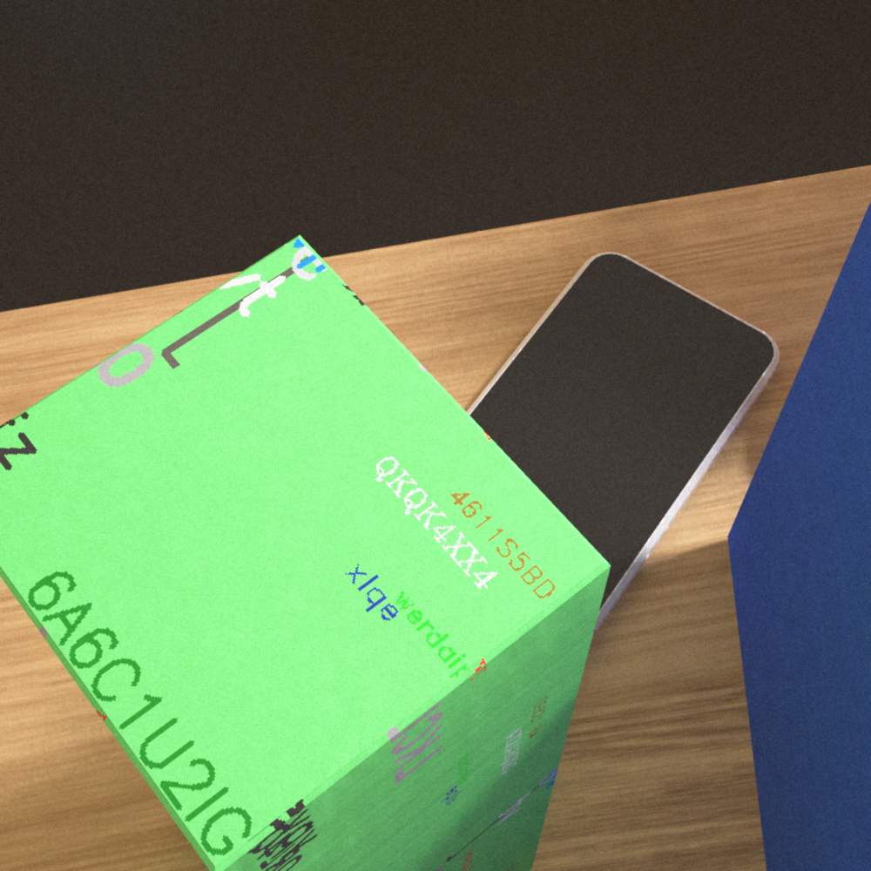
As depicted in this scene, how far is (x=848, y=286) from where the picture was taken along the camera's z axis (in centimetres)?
29.0

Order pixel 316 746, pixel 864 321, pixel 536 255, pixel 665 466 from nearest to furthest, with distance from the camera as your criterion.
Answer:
pixel 316 746, pixel 864 321, pixel 665 466, pixel 536 255

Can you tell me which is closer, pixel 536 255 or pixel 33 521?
pixel 33 521

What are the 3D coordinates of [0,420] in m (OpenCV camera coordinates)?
(-0.135, -0.005, 0.437)

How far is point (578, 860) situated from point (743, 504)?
107mm

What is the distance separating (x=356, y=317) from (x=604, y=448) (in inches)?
8.78

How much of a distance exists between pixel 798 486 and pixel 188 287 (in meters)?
0.22

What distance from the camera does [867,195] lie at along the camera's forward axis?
47.6 cm

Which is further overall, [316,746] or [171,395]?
[171,395]

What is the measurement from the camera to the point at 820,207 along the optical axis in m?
0.47

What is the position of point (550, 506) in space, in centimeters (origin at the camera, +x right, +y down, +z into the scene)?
(1.6, 1.0, 19.4)

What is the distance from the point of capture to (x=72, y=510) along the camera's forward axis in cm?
19.4

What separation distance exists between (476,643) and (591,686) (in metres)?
0.22

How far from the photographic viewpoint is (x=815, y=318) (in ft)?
1.49

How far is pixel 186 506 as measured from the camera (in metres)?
0.19

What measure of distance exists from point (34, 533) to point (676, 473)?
258 mm

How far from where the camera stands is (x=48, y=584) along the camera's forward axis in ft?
0.62

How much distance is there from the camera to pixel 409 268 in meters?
0.46

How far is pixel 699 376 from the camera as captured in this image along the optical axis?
0.43 metres

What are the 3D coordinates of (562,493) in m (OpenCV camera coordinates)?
(0.037, 0.017, 0.415)

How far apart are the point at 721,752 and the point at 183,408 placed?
234 millimetres

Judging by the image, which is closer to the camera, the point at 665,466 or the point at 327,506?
the point at 327,506

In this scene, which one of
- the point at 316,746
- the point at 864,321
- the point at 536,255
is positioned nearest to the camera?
the point at 316,746
